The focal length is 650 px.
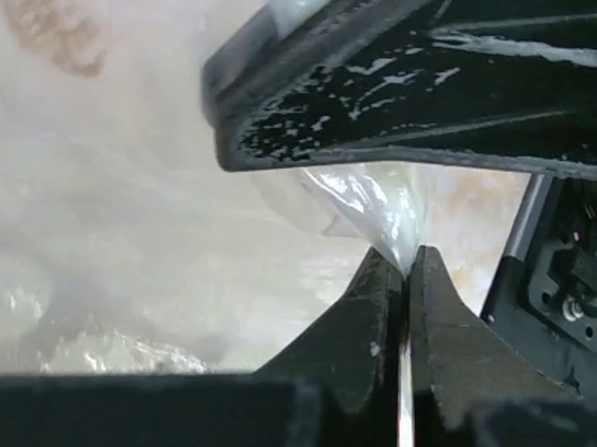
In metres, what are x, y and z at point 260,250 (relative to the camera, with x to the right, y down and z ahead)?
(-0.015, 0.011, 0.292)

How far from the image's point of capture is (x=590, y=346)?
36.8cm

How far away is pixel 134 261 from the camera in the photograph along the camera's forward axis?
268 millimetres

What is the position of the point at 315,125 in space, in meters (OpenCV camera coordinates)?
(0.003, -0.015, 0.101)

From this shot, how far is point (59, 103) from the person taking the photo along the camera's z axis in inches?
10.37

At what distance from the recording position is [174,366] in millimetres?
270

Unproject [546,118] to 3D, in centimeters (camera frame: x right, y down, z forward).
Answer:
(4.5, -1.9, 11.2)

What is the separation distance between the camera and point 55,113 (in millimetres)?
262

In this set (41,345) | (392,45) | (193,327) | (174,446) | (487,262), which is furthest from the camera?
(487,262)

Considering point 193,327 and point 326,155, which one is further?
point 193,327

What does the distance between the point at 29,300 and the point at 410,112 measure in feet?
0.623

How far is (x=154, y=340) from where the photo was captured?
0.879 feet

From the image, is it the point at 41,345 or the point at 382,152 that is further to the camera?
the point at 41,345

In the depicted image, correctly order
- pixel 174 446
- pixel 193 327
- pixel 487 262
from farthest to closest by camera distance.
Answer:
1. pixel 487 262
2. pixel 193 327
3. pixel 174 446

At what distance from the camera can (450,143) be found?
109 millimetres

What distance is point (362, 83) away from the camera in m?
0.096

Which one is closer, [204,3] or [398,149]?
[398,149]

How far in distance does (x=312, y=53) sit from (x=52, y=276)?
0.630 ft

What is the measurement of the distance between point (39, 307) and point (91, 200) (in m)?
0.043

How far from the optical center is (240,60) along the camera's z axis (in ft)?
0.321

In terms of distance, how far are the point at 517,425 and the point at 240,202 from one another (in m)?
0.263

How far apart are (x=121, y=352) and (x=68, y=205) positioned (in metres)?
0.059

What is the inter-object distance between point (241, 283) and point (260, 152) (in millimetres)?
189
